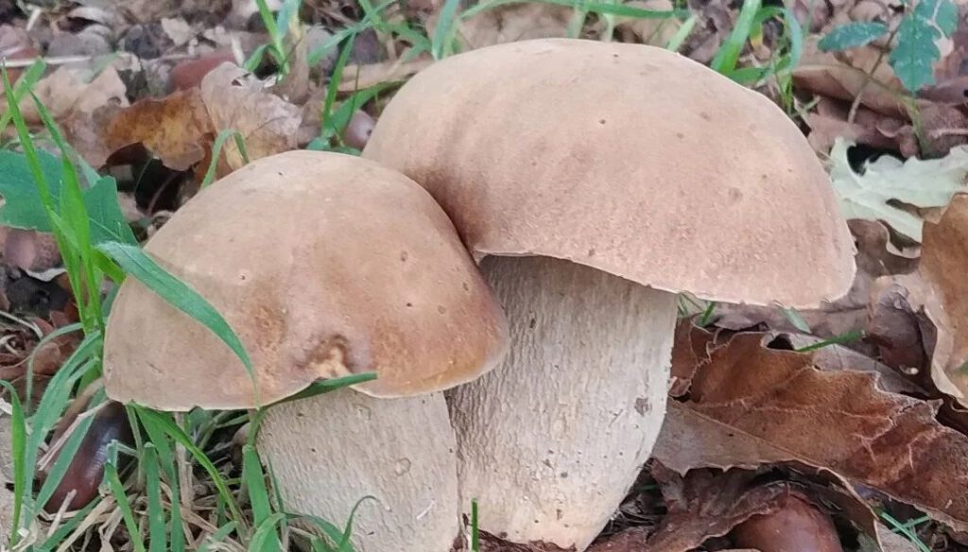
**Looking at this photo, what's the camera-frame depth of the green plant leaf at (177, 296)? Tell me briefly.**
Close to 11.0 inches.

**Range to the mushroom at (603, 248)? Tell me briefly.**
The mushroom at (603, 248) sits about 11.5 inches away.

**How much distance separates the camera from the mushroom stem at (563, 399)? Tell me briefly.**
13.5 inches.

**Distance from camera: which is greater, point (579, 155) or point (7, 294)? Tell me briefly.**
My answer is point (7, 294).

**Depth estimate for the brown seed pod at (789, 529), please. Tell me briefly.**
13.9 inches.

